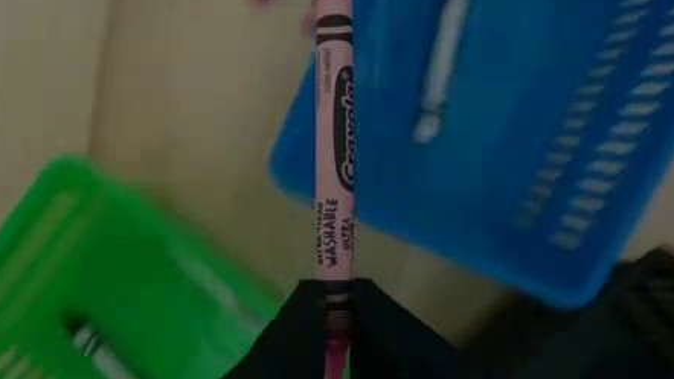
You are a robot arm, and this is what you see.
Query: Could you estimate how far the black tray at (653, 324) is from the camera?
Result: Roughly 20.7 cm from the viewpoint.
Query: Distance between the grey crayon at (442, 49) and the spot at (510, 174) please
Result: Approximately 5.9 cm.
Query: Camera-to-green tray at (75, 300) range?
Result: Its depth is about 19.9 cm.
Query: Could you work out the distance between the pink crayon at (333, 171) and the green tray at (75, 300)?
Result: Best guess: 15.6 cm.
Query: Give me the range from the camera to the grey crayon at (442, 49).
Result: It's 20.1 cm away.
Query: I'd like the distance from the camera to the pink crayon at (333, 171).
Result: I'd estimate 10.2 cm.
